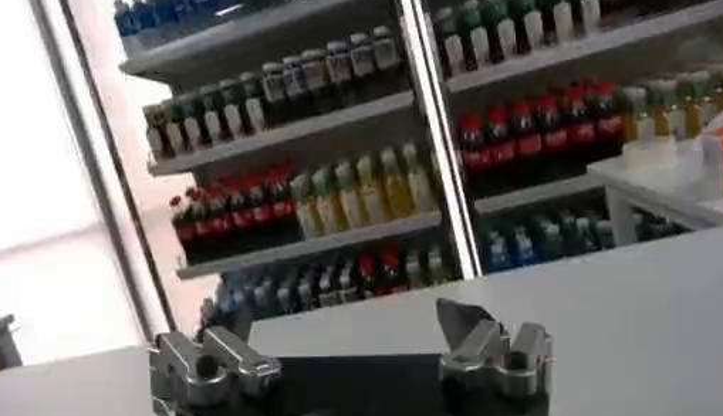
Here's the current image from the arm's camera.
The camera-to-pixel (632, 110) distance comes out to 1.30 m.
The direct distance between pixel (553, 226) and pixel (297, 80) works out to 0.87 m.
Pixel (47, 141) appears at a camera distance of 2.21 m.
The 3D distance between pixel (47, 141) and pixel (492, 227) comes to 2.10 m.
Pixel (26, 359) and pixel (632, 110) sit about 3.04 m from each other.
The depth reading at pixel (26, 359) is 2.47 m.
